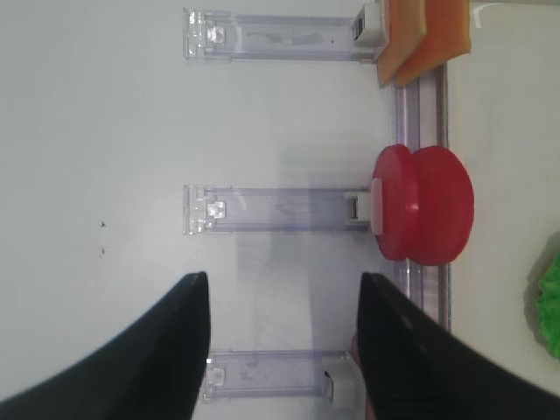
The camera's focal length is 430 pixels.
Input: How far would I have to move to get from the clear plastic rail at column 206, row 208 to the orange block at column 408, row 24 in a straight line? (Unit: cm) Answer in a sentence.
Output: The distance of the clear plastic rail at column 206, row 208 from the orange block at column 408, row 24 is about 19.5 centimeters.
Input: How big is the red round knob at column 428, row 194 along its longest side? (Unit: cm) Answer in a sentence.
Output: The estimate for the length of the red round knob at column 428, row 194 is 7.9 centimeters.
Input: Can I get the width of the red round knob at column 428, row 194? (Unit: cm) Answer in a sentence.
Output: To fit around the red round knob at column 428, row 194, the fingers should spread 5.6 centimeters.
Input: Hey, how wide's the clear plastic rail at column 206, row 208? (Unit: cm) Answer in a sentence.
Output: The true width of the clear plastic rail at column 206, row 208 is 3.4 centimeters.
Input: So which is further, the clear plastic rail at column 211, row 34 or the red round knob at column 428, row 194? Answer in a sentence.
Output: Of the clear plastic rail at column 211, row 34 and the red round knob at column 428, row 194, the one with the larger depth is the clear plastic rail.
